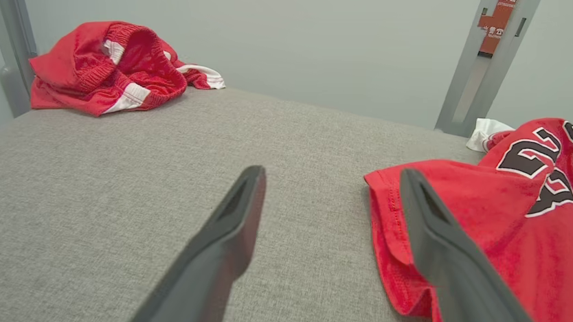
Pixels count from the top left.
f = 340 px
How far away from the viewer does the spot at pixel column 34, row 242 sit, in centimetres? 23.4 centimetres
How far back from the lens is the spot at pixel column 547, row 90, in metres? 0.624 metres
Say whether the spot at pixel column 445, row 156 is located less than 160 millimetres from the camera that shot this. No
